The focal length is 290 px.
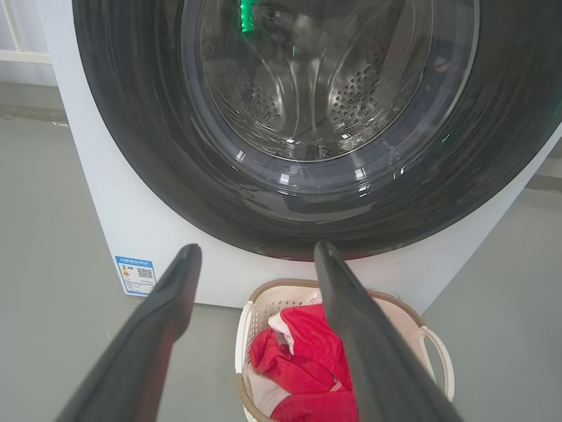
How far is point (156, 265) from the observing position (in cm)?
52.4

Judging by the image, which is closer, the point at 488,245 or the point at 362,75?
the point at 362,75

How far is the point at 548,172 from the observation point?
1341 millimetres

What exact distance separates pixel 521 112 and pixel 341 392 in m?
0.427

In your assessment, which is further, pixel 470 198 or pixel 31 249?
pixel 31 249

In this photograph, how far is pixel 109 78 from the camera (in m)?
0.295

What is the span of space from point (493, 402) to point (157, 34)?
0.832 meters

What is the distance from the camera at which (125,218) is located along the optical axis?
456 millimetres

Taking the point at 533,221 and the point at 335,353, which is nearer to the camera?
the point at 335,353

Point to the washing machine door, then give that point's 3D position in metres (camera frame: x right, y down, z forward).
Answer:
(134, 118), at (-0.171, -0.109, 0.325)

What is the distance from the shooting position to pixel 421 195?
37.6 centimetres

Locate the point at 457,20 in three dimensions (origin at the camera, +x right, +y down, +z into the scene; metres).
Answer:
(0.176, -0.189, 0.296)

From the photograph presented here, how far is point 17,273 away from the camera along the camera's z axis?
0.610 m

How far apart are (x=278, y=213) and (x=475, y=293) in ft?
2.242

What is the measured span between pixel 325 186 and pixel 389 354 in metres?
0.364

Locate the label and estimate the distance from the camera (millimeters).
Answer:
[136, 274], 545 millimeters

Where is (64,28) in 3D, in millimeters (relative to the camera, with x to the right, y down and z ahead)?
(-239, -204, 297)

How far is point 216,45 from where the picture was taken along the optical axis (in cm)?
33.6

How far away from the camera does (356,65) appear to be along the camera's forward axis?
354 millimetres

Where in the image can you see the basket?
[397,317]
